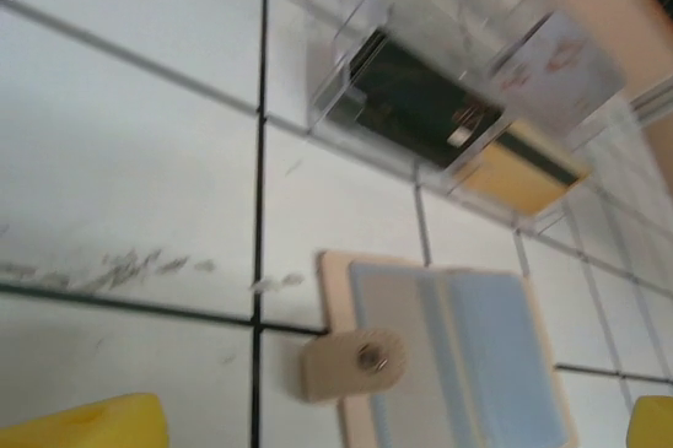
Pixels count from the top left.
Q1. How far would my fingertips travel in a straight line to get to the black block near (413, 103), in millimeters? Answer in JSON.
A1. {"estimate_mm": 188}

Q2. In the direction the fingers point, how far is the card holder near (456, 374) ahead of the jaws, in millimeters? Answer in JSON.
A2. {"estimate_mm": 106}

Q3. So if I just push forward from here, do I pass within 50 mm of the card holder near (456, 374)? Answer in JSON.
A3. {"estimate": false}

